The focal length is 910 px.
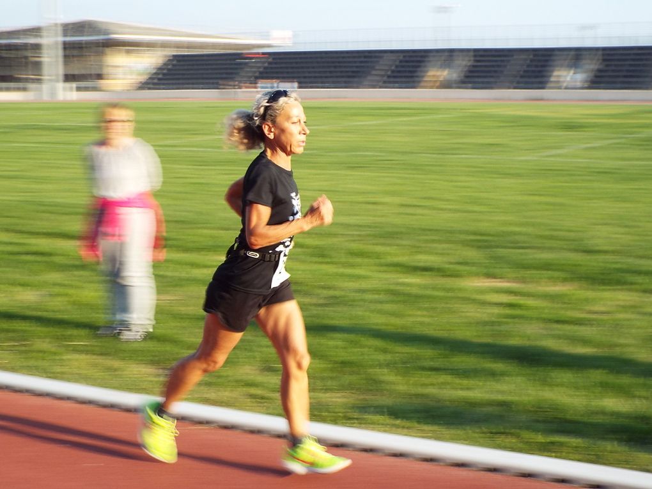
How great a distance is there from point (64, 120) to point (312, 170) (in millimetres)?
17645

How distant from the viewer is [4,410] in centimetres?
482

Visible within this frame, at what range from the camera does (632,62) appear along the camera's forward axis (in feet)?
171

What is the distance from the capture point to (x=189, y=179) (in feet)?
50.7

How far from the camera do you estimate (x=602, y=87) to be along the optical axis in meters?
49.4

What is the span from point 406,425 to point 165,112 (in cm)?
3265

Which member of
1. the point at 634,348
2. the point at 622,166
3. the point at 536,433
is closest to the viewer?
the point at 536,433

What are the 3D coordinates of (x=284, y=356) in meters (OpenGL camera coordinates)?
(-0.18, -0.48, -3.87)

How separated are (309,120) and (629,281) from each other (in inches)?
929

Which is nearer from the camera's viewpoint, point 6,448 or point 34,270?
point 6,448

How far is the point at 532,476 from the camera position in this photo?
392 cm

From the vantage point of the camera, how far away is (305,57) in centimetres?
6388

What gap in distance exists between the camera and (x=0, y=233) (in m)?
10.5

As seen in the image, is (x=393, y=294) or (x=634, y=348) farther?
(x=393, y=294)

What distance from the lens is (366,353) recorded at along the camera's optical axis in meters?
5.94

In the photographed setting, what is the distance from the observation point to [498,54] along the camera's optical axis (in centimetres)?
5778

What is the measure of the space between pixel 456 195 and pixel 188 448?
938cm

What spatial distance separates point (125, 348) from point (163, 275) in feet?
7.18

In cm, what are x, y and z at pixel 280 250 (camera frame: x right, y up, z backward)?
(-19, -2, -386)

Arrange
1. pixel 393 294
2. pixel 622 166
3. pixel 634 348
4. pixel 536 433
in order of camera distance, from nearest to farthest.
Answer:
pixel 536 433, pixel 634 348, pixel 393 294, pixel 622 166

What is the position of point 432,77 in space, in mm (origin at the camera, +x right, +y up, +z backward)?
(6636, 10402, -56688)

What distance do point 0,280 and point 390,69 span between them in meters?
52.3

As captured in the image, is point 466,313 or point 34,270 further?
point 34,270
